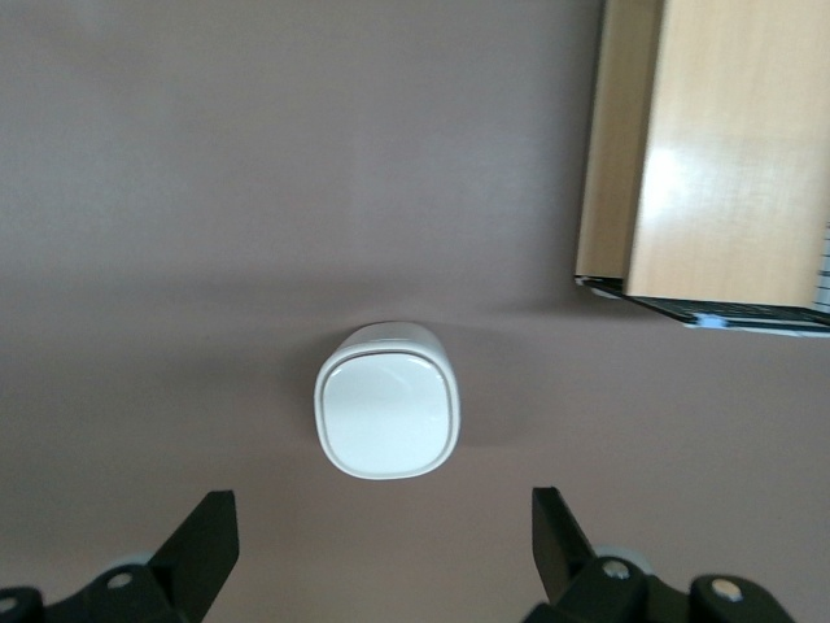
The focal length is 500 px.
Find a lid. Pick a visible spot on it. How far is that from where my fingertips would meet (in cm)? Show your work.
Where the fingertips would meet: pixel (389, 484), depth ≈ 15.5 cm
Lid: pixel (384, 408), depth ≈ 45.7 cm
Ahead = object depth − fingertip depth = 45.7 − 15.5 = 30.2 cm
Right of the fingertips ≈ -2.3 cm
Down from the fingertips ≈ 3.4 cm
Total distance = √(ahead² + right² + down²) = √(30.2² + (-2.3)² + 3.4²) = 30.5 cm
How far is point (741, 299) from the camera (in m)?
0.414
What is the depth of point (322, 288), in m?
0.580
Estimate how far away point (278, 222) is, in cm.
56.7
